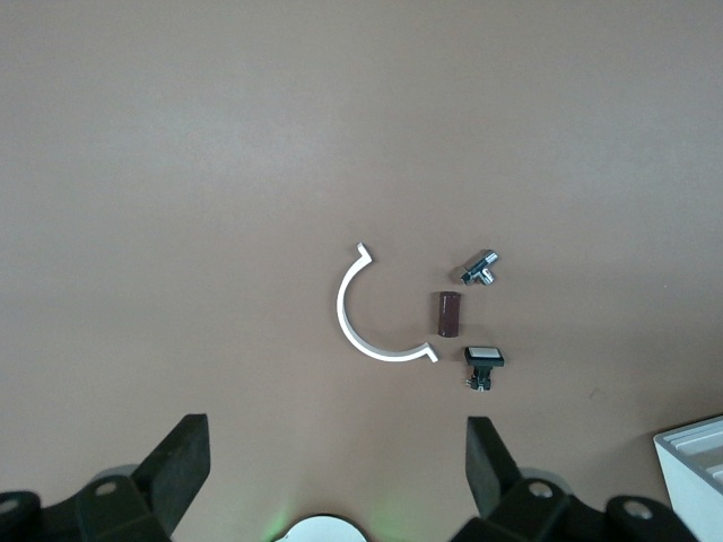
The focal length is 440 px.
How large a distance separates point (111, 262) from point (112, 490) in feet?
2.056

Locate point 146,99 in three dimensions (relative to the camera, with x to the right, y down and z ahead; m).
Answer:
(-0.302, -0.243, 0.600)

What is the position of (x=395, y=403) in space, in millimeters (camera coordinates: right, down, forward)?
(47, 194, 664)

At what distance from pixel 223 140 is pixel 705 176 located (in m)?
0.660

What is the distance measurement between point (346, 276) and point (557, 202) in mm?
309

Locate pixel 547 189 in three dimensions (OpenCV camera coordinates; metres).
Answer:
(0.250, -0.119, 0.598)

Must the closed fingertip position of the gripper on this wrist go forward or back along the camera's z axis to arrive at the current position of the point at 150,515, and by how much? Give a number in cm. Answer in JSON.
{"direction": "back", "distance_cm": 6.9}

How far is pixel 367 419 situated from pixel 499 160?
424 millimetres

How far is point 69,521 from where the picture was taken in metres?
0.101

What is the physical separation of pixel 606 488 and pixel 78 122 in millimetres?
952

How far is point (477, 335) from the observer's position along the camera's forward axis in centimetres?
64.0

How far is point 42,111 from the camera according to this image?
1.996ft

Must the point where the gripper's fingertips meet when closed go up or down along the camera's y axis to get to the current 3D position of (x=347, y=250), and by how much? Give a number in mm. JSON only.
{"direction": "up", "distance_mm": 99}

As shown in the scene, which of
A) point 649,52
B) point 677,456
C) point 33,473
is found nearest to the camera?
point 649,52

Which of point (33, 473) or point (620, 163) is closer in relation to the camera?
point (620, 163)

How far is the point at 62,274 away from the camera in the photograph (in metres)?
0.650

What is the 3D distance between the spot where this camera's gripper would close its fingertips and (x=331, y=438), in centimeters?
55.0

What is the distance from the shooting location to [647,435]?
656mm

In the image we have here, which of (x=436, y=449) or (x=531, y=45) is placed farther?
(x=436, y=449)

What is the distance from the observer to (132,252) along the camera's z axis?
2.097 ft

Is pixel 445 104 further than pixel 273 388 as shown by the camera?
No

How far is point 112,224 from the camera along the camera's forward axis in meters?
0.633

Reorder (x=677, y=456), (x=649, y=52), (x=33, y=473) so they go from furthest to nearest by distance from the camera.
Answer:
(x=33, y=473)
(x=677, y=456)
(x=649, y=52)

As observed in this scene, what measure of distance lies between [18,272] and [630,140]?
89.8 centimetres

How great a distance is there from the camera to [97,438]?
2.284 ft

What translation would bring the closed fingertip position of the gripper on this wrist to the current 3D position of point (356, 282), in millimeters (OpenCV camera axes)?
(-2, -52, 469)

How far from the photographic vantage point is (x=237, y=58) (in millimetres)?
586
